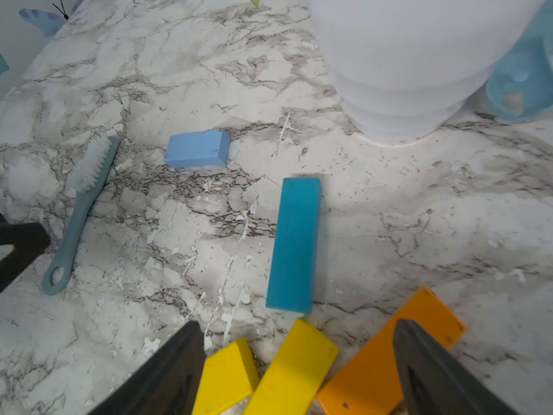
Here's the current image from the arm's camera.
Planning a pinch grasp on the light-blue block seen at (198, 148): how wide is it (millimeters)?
32 millimeters
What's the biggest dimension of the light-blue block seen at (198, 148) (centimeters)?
6.4 centimeters
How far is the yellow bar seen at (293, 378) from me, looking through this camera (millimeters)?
144 millimeters
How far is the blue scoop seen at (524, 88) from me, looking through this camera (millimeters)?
150 millimeters
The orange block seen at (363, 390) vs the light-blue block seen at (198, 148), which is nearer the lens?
The orange block
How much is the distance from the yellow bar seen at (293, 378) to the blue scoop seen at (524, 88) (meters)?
0.222 meters
